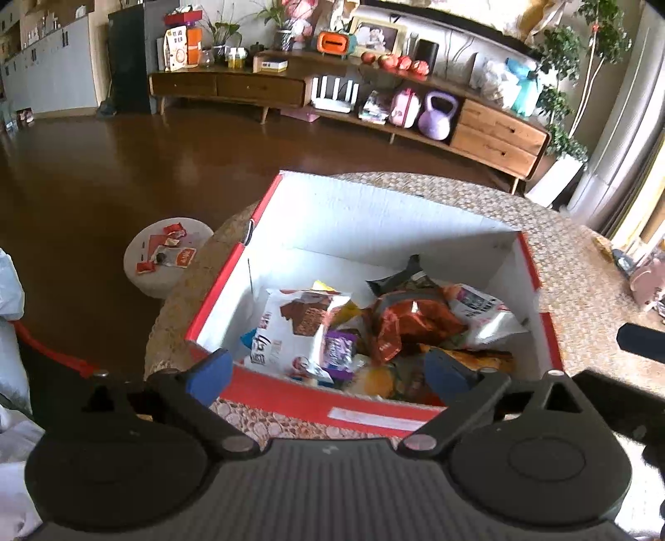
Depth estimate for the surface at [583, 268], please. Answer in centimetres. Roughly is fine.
46 centimetres.
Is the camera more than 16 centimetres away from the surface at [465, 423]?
No
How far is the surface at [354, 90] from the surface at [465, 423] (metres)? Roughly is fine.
Close to 1.87 metres.
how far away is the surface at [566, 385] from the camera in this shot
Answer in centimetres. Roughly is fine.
It's 8 centimetres away.
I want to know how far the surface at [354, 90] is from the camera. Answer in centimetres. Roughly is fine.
About 156 centimetres.
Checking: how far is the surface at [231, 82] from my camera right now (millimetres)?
It's about 1529 millimetres away.
